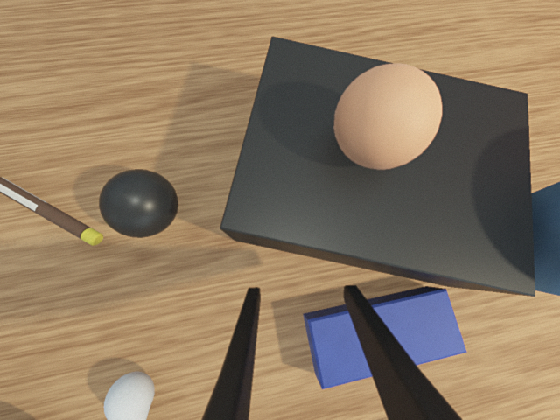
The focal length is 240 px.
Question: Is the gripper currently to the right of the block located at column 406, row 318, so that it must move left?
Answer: nope

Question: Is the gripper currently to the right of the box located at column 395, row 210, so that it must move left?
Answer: nope

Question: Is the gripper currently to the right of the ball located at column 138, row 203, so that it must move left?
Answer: yep

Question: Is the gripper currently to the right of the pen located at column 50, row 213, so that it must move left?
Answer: yep

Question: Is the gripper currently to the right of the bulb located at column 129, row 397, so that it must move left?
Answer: yep

